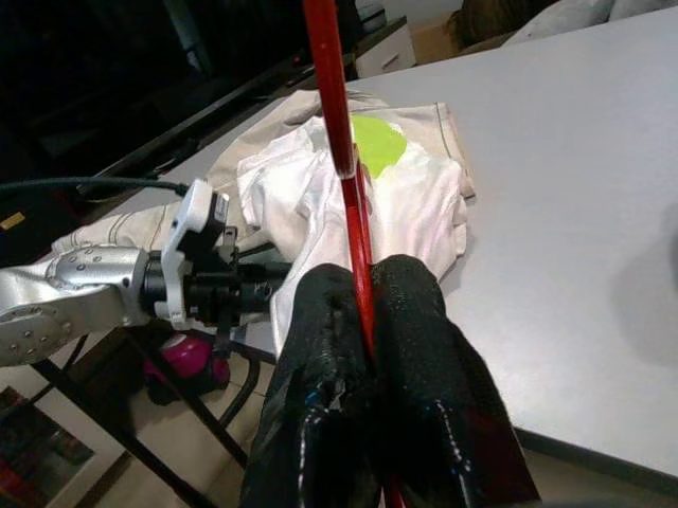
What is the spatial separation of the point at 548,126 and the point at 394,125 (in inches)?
6.66

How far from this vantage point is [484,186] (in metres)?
0.397

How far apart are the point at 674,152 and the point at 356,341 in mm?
428

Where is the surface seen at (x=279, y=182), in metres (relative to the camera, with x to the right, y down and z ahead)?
(-0.054, -0.063, 0.397)

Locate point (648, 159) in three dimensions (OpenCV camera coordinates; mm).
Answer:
(270, -80, 369)

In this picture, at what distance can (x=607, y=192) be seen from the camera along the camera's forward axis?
34.5 cm

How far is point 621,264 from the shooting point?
274 millimetres

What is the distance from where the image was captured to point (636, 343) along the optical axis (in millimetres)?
225

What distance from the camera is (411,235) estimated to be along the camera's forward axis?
0.308 m

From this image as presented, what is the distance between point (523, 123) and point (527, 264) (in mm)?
260

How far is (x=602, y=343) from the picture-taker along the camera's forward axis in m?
0.230

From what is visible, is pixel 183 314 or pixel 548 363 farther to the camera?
pixel 183 314

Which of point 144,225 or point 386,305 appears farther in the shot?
point 144,225

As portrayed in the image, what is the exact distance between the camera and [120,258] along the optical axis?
12.94 inches

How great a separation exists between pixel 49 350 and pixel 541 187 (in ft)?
1.341

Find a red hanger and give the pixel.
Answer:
[334,116]

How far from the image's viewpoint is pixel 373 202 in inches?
13.68

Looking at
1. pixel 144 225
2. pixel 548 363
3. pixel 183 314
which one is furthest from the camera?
pixel 144 225
